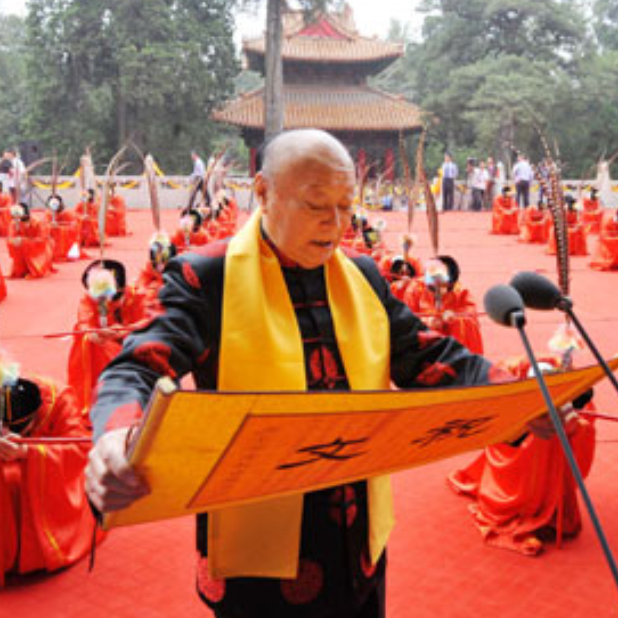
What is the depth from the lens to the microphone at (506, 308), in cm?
123.3
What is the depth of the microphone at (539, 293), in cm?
128.5
